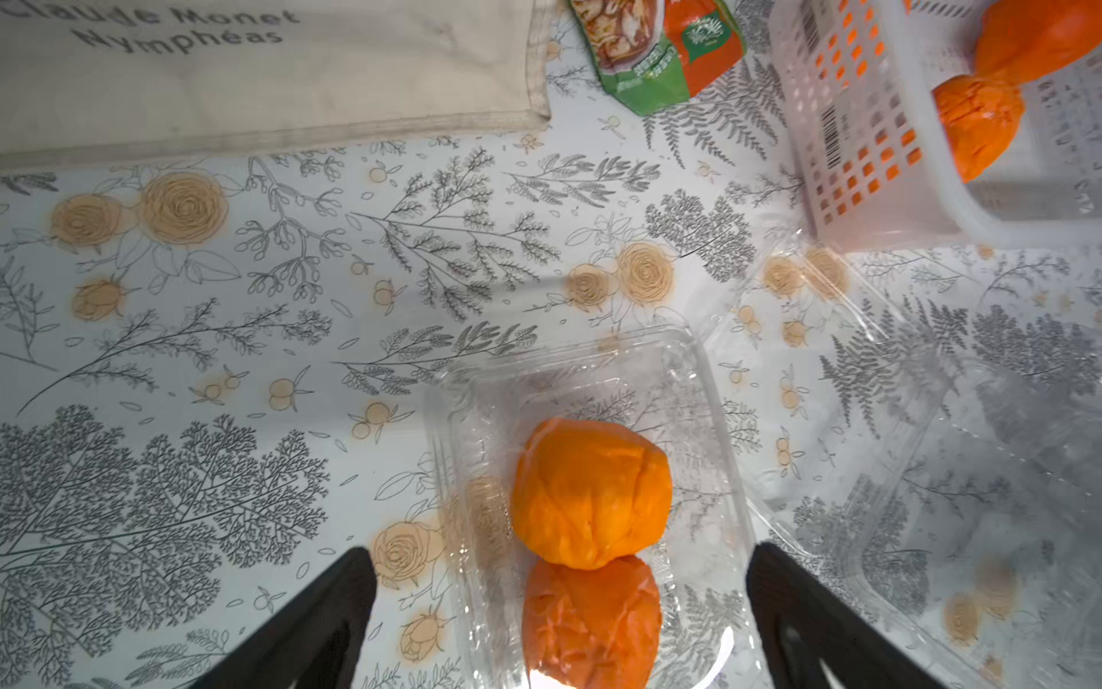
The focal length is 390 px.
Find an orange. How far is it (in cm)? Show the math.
Position in the image: (594, 486)
Edges: (515, 480), (668, 510)
Apparent span = √((668 − 515)² + (510 − 480)²) = 156 px
True span ≈ 7.1 cm
Depth = focal length × true span / apparent span = 390 × 7.1 / 156 = 17.8 cm
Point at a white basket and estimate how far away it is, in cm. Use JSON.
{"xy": [862, 58], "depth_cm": 21.7}
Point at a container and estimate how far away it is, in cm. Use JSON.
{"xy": [637, 379], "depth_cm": 24.1}
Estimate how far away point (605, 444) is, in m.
0.175
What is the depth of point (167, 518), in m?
0.178
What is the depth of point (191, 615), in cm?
17.4
